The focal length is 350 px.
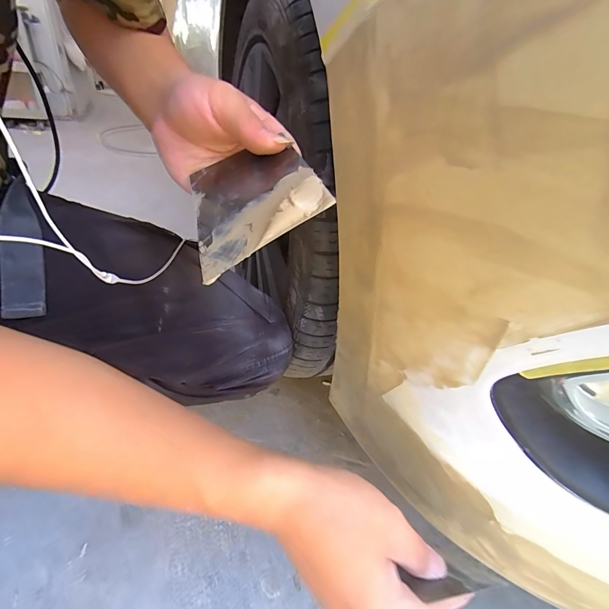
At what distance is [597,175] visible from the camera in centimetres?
15.6

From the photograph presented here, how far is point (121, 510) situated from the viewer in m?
0.461

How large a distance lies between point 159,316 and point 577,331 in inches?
13.74

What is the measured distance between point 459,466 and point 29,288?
1.338 feet

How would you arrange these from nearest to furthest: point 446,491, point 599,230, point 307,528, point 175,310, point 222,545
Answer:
point 599,230 → point 307,528 → point 446,491 → point 175,310 → point 222,545

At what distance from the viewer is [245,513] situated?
0.205 metres

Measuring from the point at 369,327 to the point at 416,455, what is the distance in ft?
0.367

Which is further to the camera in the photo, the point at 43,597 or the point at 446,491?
the point at 43,597

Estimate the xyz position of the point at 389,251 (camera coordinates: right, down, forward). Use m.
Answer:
(0.062, -0.039, 0.257)

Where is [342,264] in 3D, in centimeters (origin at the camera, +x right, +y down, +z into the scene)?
(3.5, -3.7, 31.9)

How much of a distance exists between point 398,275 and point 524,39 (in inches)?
5.56

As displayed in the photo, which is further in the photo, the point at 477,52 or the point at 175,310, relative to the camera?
the point at 175,310

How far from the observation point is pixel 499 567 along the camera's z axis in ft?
0.897

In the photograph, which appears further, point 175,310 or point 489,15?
point 175,310

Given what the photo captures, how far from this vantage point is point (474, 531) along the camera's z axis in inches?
10.81

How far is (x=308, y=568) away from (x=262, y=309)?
0.266 meters

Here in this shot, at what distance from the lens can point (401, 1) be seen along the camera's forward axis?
0.701 feet

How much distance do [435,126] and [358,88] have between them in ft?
0.259

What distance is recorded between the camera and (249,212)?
0.194 m

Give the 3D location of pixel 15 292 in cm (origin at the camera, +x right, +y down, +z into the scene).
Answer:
(-27.1, -1.1, 32.9)

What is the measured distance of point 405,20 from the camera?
212 millimetres

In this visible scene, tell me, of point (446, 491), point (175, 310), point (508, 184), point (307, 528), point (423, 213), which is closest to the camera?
point (508, 184)

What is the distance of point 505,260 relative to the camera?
19.4 centimetres
